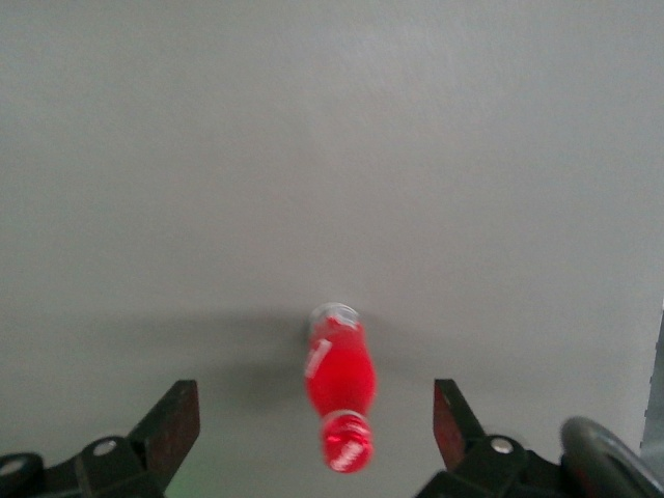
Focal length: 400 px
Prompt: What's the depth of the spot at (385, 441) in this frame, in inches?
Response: 16.7 in

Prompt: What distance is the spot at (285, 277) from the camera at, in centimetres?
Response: 38.7 cm

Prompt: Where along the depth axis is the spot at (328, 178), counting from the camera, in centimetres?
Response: 37.5 cm

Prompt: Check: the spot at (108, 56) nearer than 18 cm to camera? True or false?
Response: false

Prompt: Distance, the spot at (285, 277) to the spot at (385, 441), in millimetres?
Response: 208 mm

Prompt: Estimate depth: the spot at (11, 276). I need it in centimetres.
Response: 37.0 cm

